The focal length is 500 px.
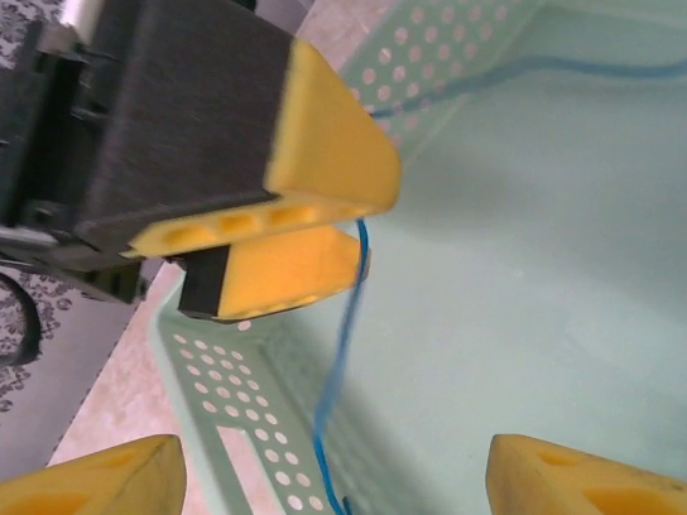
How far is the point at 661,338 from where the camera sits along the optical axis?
20.8cm

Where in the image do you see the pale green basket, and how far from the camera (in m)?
[536,279], 0.252 m

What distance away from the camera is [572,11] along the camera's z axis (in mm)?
307

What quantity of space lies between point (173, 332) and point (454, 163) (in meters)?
0.205

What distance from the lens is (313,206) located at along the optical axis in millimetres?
106

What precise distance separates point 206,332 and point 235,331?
0.072 ft

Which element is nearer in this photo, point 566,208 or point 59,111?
point 59,111

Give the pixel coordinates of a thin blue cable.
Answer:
(340,367)

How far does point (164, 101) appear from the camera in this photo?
0.095m

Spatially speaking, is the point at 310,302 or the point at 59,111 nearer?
the point at 59,111

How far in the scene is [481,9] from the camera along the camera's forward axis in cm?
31.1

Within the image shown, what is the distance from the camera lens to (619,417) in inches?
8.07

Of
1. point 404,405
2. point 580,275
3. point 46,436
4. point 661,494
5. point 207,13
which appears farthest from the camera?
point 46,436

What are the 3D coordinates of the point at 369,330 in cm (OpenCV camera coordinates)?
(1.6, 4.4, 30.3)

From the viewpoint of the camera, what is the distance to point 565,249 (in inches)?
9.82

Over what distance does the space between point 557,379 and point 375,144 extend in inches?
6.48

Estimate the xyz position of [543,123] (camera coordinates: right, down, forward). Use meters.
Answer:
(0.115, -0.077, 0.289)

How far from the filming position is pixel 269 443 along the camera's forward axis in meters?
0.268

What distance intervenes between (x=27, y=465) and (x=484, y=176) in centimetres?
55.7
